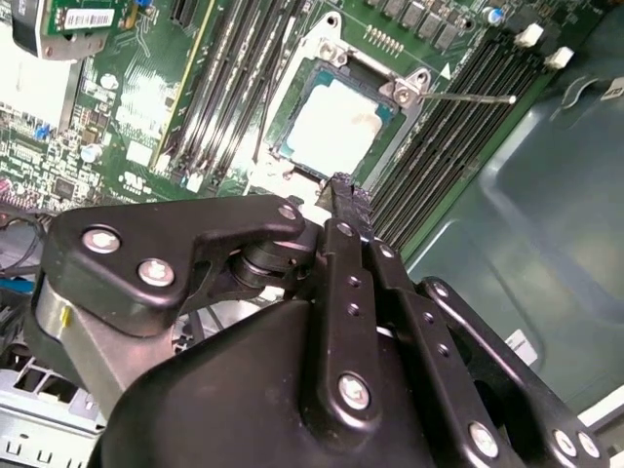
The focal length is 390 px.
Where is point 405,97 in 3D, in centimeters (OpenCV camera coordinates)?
(5.1, -7.2, 20.8)

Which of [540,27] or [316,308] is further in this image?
[540,27]

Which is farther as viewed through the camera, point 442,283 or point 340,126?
point 340,126

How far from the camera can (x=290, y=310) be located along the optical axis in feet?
0.272

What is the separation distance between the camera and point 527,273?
17.1 centimetres

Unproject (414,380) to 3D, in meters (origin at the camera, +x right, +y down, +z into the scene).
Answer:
(0.022, 0.031, 0.079)

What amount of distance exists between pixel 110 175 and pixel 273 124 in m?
0.107

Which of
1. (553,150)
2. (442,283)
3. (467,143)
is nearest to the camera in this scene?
(442,283)

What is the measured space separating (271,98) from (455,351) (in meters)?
0.169

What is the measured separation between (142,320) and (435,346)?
5.9 cm

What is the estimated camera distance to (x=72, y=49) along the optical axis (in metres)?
0.158

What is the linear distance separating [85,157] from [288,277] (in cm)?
17.6

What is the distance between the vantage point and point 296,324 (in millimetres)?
80

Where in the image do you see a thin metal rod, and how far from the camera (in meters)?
[468,97], 0.166 meters

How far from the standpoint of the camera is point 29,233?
265mm

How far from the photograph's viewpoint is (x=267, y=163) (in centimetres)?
22.7

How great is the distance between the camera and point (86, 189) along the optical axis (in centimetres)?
24.3

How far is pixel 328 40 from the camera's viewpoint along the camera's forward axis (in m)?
0.195
